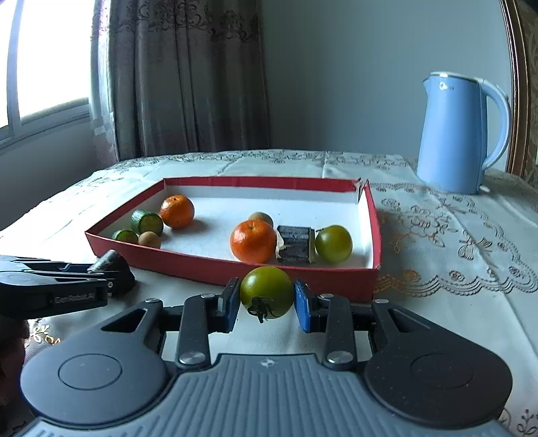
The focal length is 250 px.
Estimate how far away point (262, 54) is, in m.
1.165
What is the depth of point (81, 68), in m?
0.691
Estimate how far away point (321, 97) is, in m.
1.116
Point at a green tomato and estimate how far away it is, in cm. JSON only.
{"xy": [266, 291], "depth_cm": 12.3}
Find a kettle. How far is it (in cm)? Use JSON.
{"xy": [454, 134], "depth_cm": 34.6}
